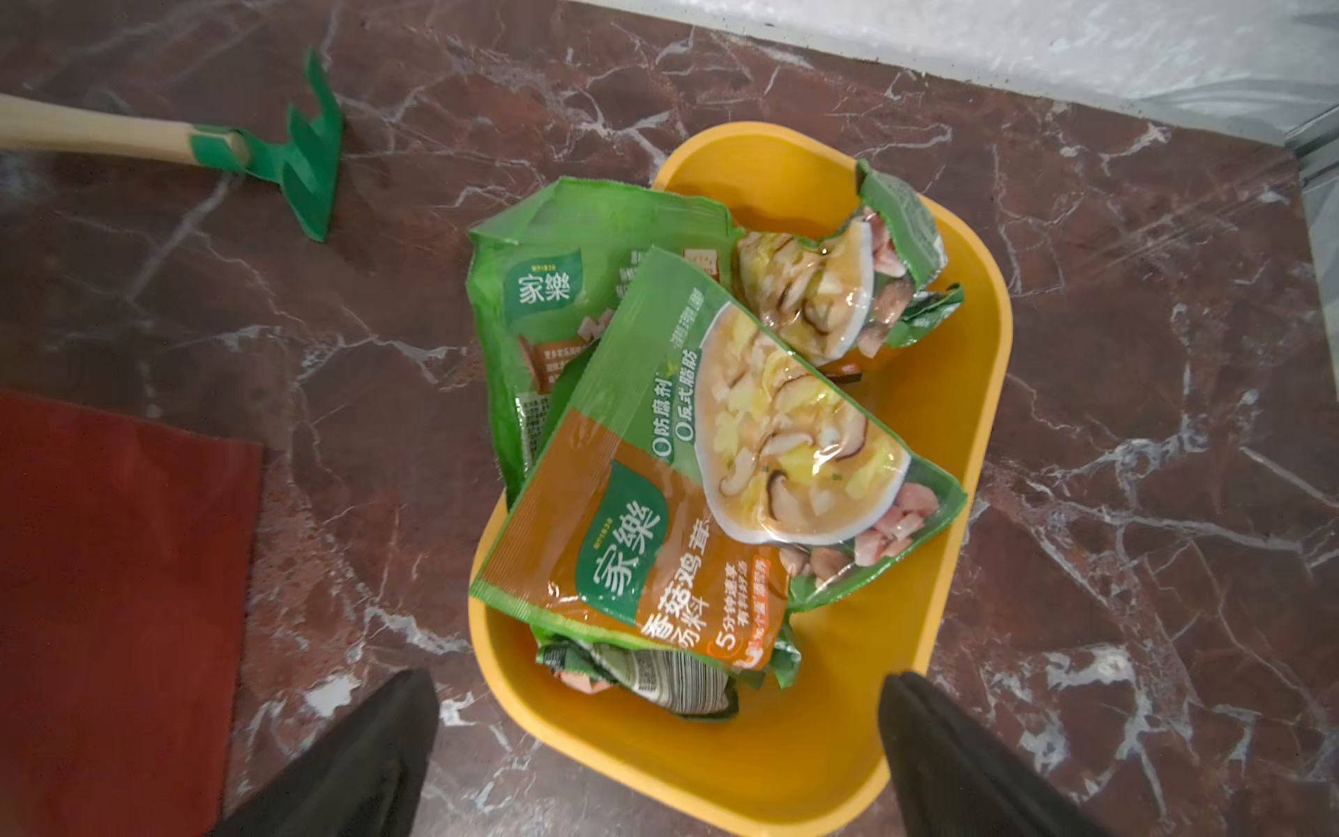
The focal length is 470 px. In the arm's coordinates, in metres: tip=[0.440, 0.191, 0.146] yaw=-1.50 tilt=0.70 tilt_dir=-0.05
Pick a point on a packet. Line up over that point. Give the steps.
Packet: pixel (708, 460)
Going straight down, the gripper lands at: (636, 628)
Offset right in the picture: about 0.024 m
Offset up in the picture: about 0.053 m
Picture right, in the arm's axes = (cos(yaw), sin(yaw)) = (cos(-1.50), sin(-1.50)) = (0.071, -0.997)
Picture up, in the arm's axes = (-sin(yaw), cos(yaw)) = (0.997, 0.071)
Move = offset right * picture right + offset up * picture up = 0.024 * (0.071, -0.997) + 0.053 * (0.997, 0.071) = (0.055, -0.020) m
New position = tip + move = (0.440, 0.191) + (0.055, -0.020) = (0.495, 0.171) m
Length of the move = sqrt(0.055^2 + (-0.020)^2) = 0.059 m
Lined up before moving (within 0.02 m)? 0.059 >= 0.02, so no
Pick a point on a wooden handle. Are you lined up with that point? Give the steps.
Wooden handle: pixel (109, 137)
Going straight down, the gripper lands at: (636, 628)
Offset right in the picture: about -0.250 m
Offset up in the picture: about 0.196 m
Picture right, in the arm's axes = (cos(yaw), sin(yaw)) = (cos(-1.50), sin(-1.50)) = (0.071, -0.997)
Picture up, in the arm's axes = (-sin(yaw), cos(yaw)) = (0.997, 0.071)
Move = offset right * picture right + offset up * picture up = -0.250 * (0.071, -0.997) + 0.196 * (0.997, 0.071) = (0.178, 0.263) m
New position = tip + move = (0.440, 0.191) + (0.178, 0.263) = (0.618, 0.454) m
Length of the move = sqrt(0.178^2 + 0.263^2) = 0.318 m
Lined up (within 0.02 m)? 0.318 >= 0.02, so no
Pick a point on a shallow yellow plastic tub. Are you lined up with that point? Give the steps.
Shallow yellow plastic tub: pixel (783, 771)
Going straight down, the gripper lands at: (636, 628)
Offset right in the picture: about 0.057 m
Offset up in the picture: about -0.052 m
Picture right, in the arm's axes = (cos(yaw), sin(yaw)) = (cos(-1.50), sin(-1.50)) = (0.071, -0.997)
Picture up, in the arm's axes = (-sin(yaw), cos(yaw)) = (0.997, 0.071)
Move = offset right * picture right + offset up * picture up = 0.057 * (0.071, -0.997) + (-0.052) * (0.997, 0.071) = (-0.048, -0.061) m
New position = tip + move = (0.440, 0.191) + (-0.048, -0.061) = (0.392, 0.130) m
Length of the move = sqrt((-0.048)^2 + (-0.061)^2) = 0.078 m
Lined up (within 0.02 m)? 0.078 >= 0.02, so no
